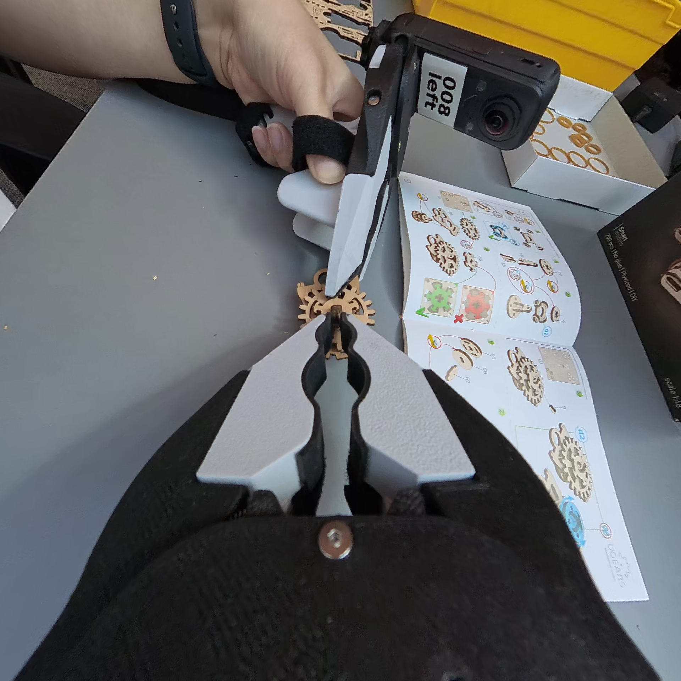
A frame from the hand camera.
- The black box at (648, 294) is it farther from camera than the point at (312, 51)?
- yes
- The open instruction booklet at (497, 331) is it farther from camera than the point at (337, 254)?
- yes
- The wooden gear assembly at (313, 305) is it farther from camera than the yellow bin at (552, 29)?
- no
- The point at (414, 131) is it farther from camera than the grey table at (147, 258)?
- yes
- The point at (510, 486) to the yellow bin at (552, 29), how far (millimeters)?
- ~518 millimeters
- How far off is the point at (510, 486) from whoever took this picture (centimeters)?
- About 6.2 centimeters from the camera.
